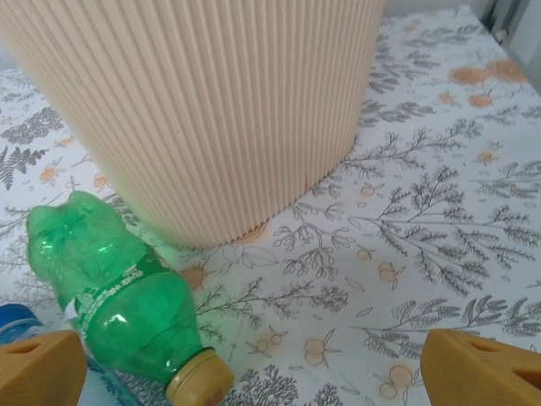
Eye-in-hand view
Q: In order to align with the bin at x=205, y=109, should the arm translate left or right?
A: Left
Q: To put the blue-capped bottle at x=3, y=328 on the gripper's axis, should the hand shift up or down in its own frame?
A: Down
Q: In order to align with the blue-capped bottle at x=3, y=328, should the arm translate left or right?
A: Left
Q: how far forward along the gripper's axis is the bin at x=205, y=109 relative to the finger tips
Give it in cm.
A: 10.2 centimeters
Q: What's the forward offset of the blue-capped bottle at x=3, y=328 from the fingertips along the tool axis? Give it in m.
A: 0.079 meters
